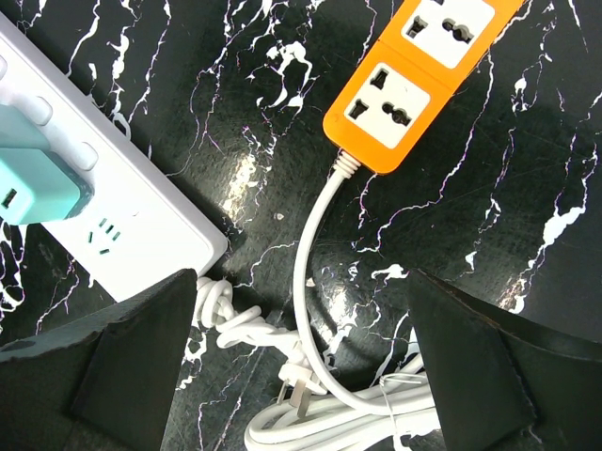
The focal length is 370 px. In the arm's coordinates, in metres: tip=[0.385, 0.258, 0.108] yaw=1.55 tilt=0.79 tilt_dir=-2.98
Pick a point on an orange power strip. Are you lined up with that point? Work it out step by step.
Orange power strip: at (423, 75)
Going straight down, the gripper lands at: (328, 245)
Offset right in the image ~ 0.054 m
Offset up in the image ~ 0.094 m
Image right, in the arm's axes = (cos(yaw), sin(yaw)) = (cos(1.55), sin(1.55)) = (0.021, 1.000)
Image up, in the arm's axes = (-sin(yaw), cos(yaw)) = (-1.000, 0.021)
Move = offset right * image right + offset up * image up = 0.054 * (0.021, 1.000) + 0.094 * (-1.000, 0.021) = (-0.093, 0.056) m
Goal = tip + move = (0.385, 0.258) + (-0.093, 0.056) = (0.292, 0.314) m
Length of the move = sqrt((-0.093)**2 + 0.056**2) = 0.109 m
Lined up (within 0.02 m)? 0.109 >= 0.02, so no
